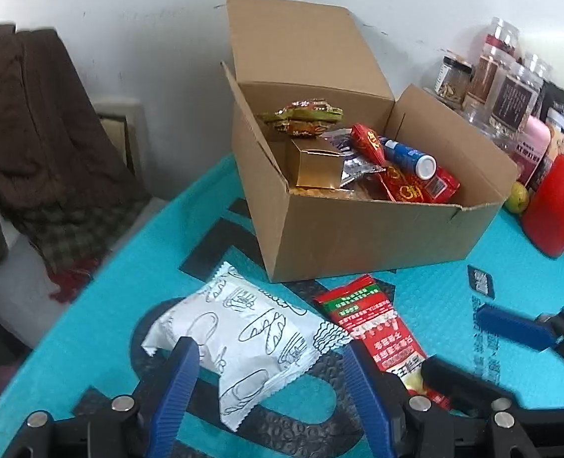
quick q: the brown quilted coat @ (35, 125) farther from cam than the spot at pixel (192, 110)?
no
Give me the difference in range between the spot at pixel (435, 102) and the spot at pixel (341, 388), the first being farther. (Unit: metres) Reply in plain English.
The spot at pixel (435, 102) is farther by 0.159 m.
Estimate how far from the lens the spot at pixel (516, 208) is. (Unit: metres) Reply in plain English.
About 0.405 m from the camera.
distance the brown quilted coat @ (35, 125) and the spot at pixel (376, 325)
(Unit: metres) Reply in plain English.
About 0.706 m, straight-line.
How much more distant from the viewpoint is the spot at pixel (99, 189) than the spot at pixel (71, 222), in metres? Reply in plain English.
About 0.086 m further away.
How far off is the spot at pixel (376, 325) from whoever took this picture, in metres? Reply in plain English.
Its depth is about 0.213 m.
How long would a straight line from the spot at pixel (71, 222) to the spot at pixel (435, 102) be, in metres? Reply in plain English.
It comes to 0.718 m.
